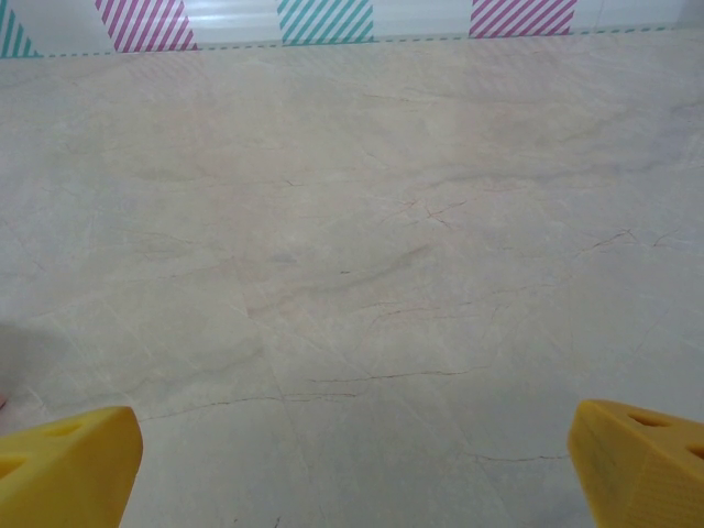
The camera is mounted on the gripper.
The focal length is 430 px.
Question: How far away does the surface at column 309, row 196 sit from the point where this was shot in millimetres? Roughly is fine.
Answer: 253 millimetres.

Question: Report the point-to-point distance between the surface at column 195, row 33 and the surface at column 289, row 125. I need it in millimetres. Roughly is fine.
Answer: 198 millimetres.

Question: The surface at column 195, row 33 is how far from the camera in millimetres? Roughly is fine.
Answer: 413 millimetres.

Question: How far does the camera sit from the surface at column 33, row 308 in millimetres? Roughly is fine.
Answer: 215 millimetres.

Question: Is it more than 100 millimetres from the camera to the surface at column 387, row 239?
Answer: Yep.

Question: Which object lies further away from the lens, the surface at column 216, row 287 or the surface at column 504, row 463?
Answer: The surface at column 216, row 287.

